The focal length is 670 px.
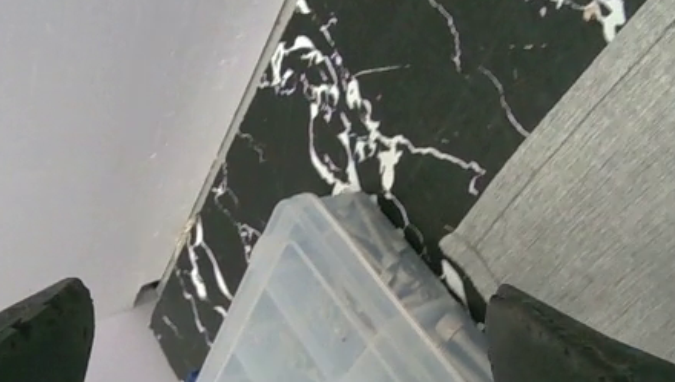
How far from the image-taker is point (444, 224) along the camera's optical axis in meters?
0.26

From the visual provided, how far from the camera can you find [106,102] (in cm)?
32.7

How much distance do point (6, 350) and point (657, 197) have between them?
0.587ft

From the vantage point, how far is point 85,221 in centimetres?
39.4

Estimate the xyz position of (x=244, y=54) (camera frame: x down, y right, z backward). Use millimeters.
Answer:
(-69, -47, -335)

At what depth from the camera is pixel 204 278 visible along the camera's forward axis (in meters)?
0.41

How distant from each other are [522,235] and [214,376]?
0.591 ft

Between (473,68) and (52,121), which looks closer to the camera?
(473,68)

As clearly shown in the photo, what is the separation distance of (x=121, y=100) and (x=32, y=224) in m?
0.10

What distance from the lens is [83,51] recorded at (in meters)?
0.29

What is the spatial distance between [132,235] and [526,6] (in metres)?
0.31

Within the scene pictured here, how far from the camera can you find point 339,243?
0.26 metres

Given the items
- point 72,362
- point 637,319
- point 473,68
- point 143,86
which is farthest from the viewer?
point 143,86

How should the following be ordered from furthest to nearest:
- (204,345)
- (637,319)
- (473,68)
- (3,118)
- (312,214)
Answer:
(204,345) → (3,118) → (312,214) → (473,68) → (637,319)

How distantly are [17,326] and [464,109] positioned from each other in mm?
178

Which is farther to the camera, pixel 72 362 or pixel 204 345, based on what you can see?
pixel 204 345

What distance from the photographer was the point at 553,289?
0.23m

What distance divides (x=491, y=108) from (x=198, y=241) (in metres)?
0.23

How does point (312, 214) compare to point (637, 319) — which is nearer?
point (637, 319)

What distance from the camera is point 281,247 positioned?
0.904 feet

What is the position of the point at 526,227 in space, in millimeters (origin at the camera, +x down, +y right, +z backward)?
(13, 66, -235)

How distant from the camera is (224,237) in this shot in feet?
1.27

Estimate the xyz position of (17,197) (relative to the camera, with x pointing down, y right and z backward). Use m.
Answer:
(0.003, -0.171, -0.344)
